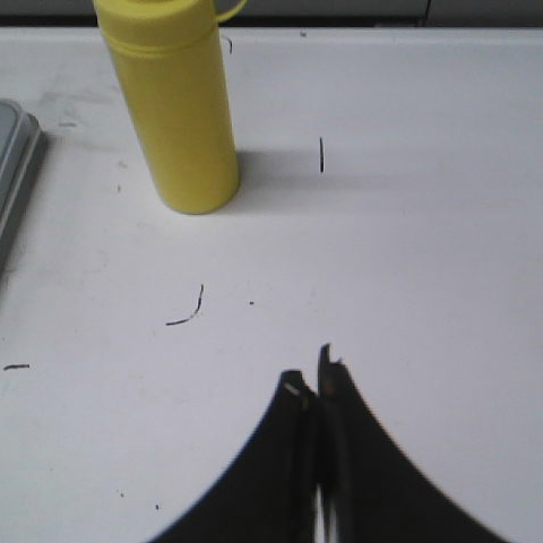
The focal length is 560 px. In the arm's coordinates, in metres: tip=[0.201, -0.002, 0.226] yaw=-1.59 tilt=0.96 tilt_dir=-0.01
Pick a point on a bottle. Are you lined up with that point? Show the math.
Bottle: at (164, 44)
Spot straight below the gripper: below the picture
Error right in the picture ≈ -0.076 m
Error up in the picture ≈ 0.214 m
Picture right, in the arm's axes = (cos(yaw), sin(yaw)) = (cos(-1.59), sin(-1.59)) = (-0.019, -1.000)
Picture up, in the arm's axes = (-sin(yaw), cos(yaw)) = (1.000, -0.019)
Move = error right × picture right + error up × picture up = -0.076 × (-0.019, -1.000) + 0.214 × (1.000, -0.019) = (0.215, 0.072) m
Target = tip + move = (0.201, -0.002) + (0.215, 0.072) = (0.416, 0.070) m
Length of the move = √(0.215² + 0.072²) = 0.227 m
Lined up (within 0.02 m)? 0.227 ≥ 0.02, so no
